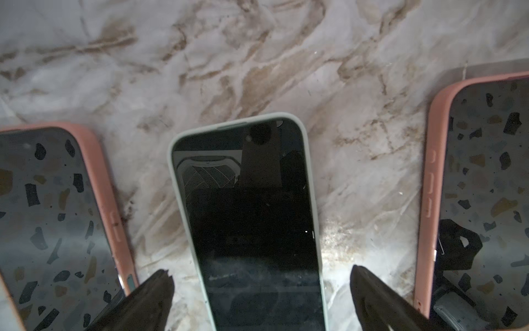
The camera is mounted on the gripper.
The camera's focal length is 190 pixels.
<question>Determine the left-right offset of the pink phone at (472,260) from the fingertips.
A: 126mm to the left B: 126mm to the right</question>
<answer>B</answer>
<question>What move do the gripper fingers need, in their own frame, to reach the pink-cased phone at (441,104)?
A: 94mm to the left, then 74mm down, then 39mm forward B: 94mm to the right, then 74mm up, then 39mm forward C: 94mm to the left, then 74mm up, then 39mm forward D: 94mm to the right, then 74mm down, then 39mm forward</question>
<answer>B</answer>
<question>How far must the jaws travel forward to reach the level of the pink phone at (472,260)?</question>
<answer>14mm.</answer>
